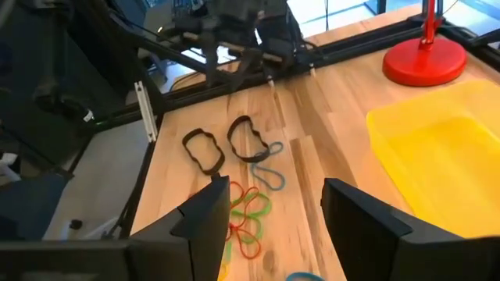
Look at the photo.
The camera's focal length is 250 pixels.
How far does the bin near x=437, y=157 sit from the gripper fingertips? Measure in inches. About 15 inches.
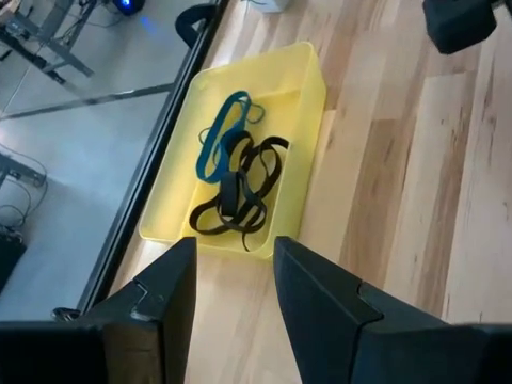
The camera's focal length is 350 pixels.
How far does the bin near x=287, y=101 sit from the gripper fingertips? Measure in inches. About 15 inches.
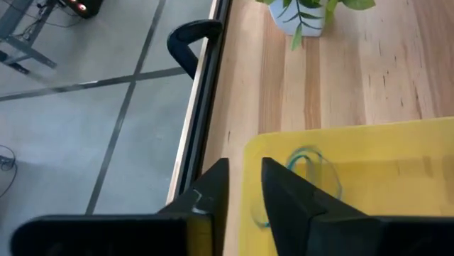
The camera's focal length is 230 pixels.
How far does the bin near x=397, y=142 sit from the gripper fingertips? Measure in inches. About 6 inches.
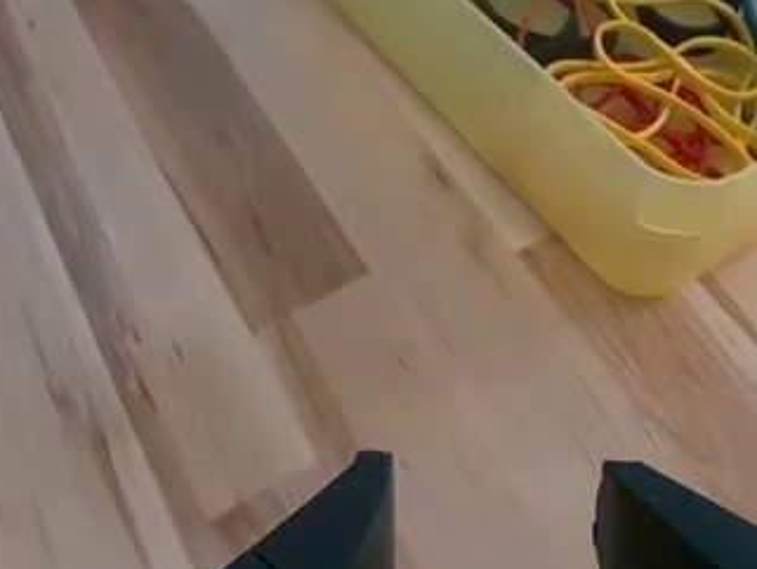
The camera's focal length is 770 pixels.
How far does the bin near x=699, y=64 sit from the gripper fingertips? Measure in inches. About 9 inches.
